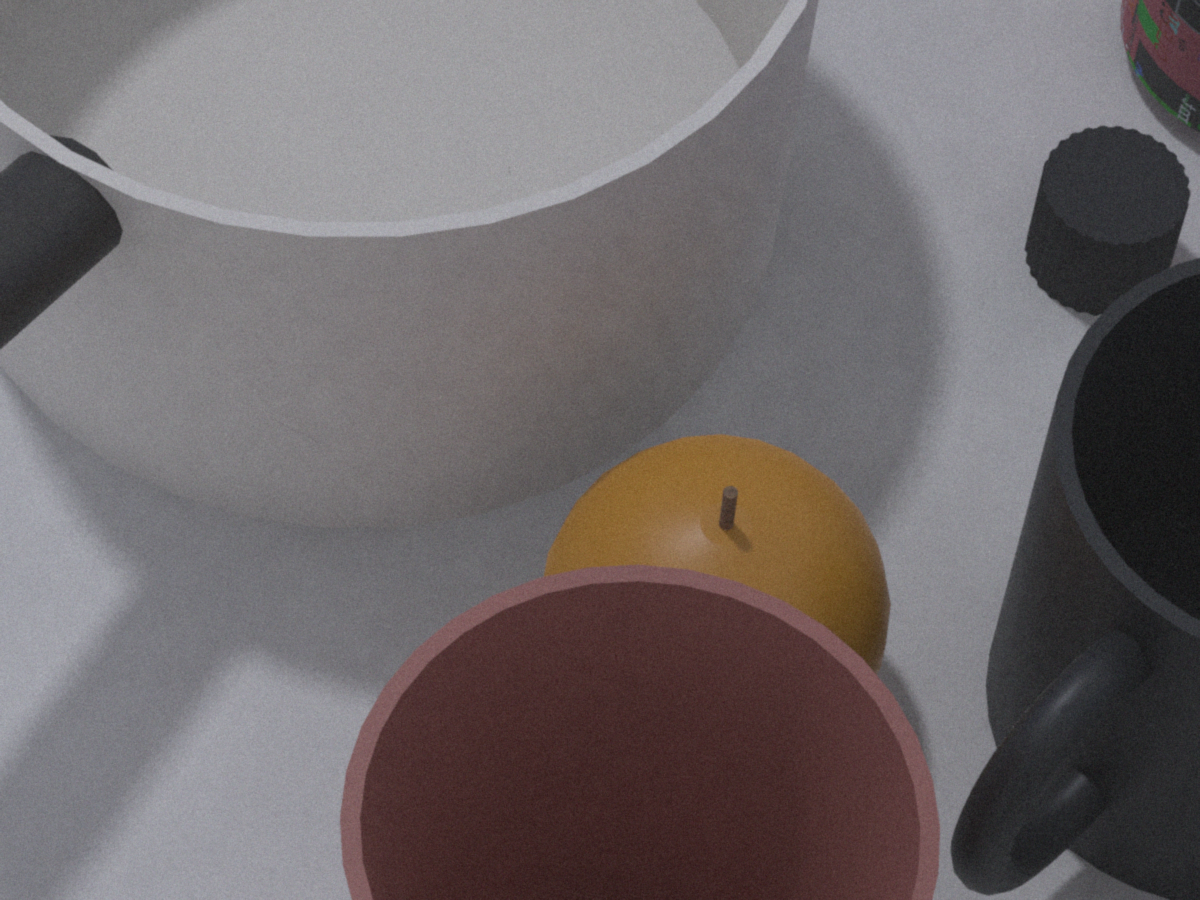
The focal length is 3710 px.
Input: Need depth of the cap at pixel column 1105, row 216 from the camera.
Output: The depth is 70.6cm.
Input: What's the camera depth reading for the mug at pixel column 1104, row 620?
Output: Somewhere near 60.2cm.
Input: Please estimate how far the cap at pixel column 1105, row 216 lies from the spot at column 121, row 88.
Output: About 19.6cm apart.
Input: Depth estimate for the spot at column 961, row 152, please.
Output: The camera is 74.3cm from the spot at column 961, row 152.
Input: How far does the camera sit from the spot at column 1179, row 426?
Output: Around 66.6cm.
